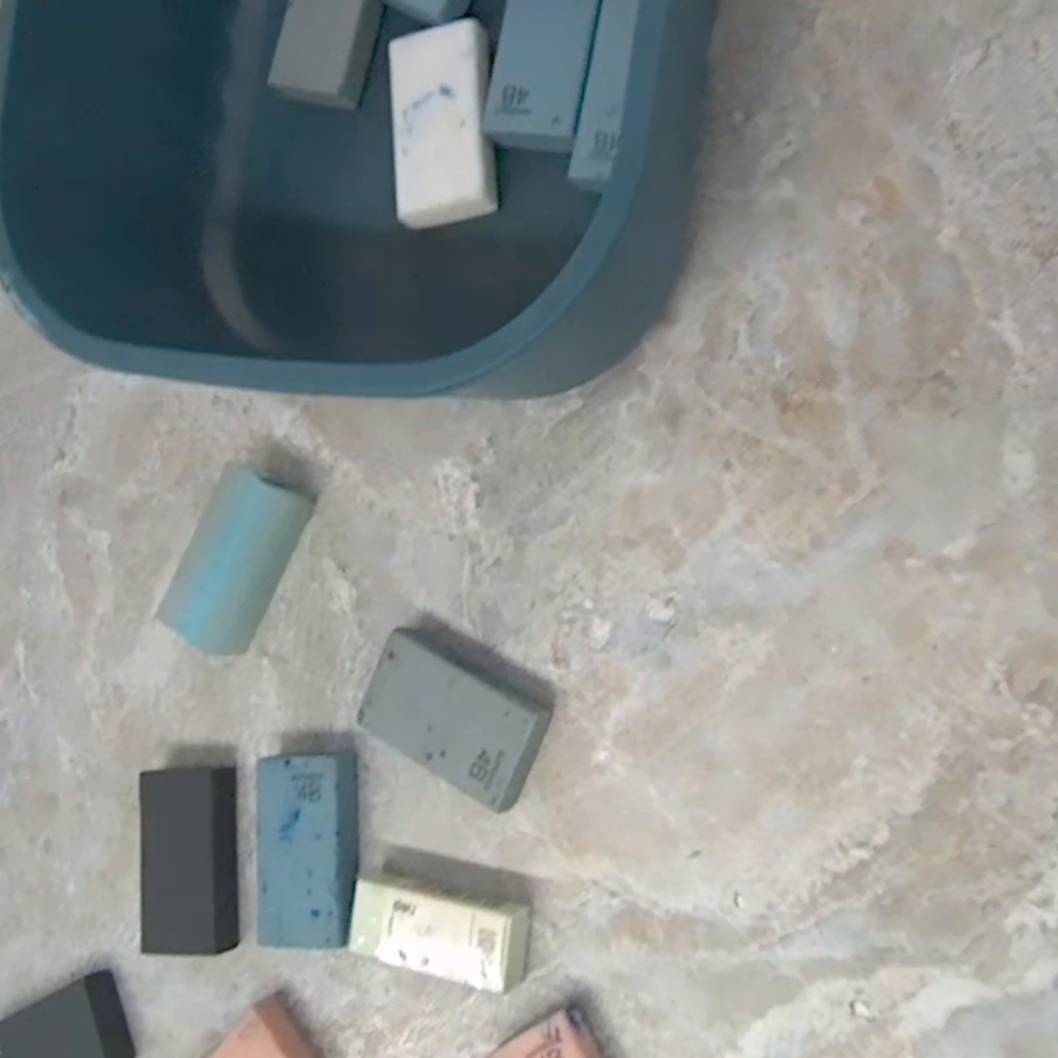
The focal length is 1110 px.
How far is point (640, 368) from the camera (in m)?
0.269
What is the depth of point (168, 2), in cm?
28.8
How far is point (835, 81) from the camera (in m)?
0.260
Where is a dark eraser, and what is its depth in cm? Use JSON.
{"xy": [50, 1045], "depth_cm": 29.8}
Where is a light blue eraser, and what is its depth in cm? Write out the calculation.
Location: (258, 512)
Edge pixels: (194, 645), (273, 483)
Span in the image = √((273 − 194)² + (645 − 483)²) = 180 px
Real span ≈ 4.4 cm
Distance = focal length × real span / span in the image = 1110 × 4.4 / 180 = 27.1 cm
